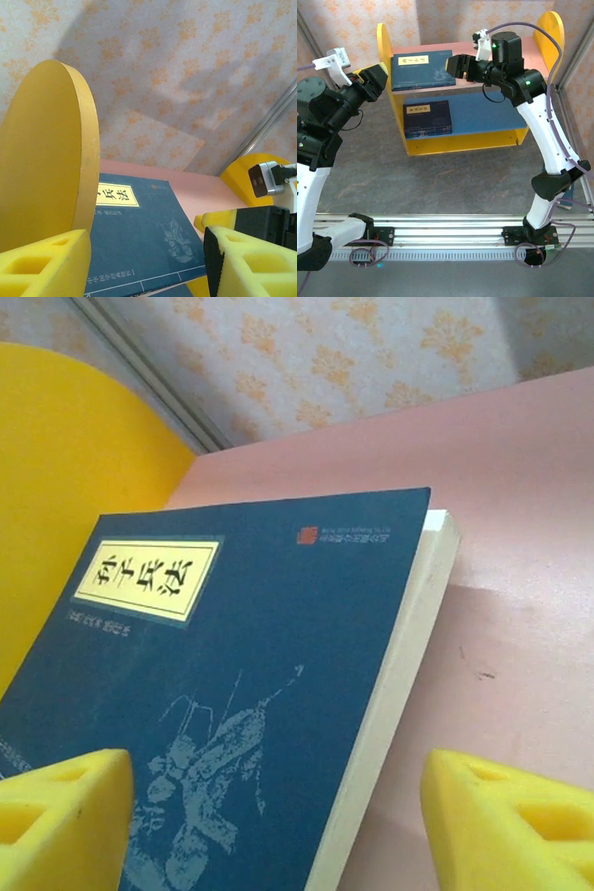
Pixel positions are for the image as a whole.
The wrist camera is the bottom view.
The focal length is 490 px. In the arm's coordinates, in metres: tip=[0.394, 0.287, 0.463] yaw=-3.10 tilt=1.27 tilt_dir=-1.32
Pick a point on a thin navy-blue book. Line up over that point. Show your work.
Thin navy-blue book: pixel (236, 706)
Where the gripper would land: (317, 796)
Offset right in the picture ≈ -0.023 m
Offset up in the picture ≈ 0.027 m
Picture right, in the arm's axes = (cos(yaw), sin(yaw)) = (cos(-3.10), sin(-3.10)) = (-0.999, -0.042)
Picture up, in the arm's axes = (-sin(yaw), cos(yaw)) = (0.042, -0.999)
Move = offset right · picture right + offset up · picture up = -0.023 · (-0.999, -0.042) + 0.027 · (0.042, -0.999) = (0.024, -0.026) m
Target = tip + move = (0.394, 0.287) + (0.024, -0.026) = (0.418, 0.261) m
Distance to move = √(0.024² + (-0.026)²) = 0.035 m
Lined up already (within 0.02 m)? 0.035 ≥ 0.02, so no
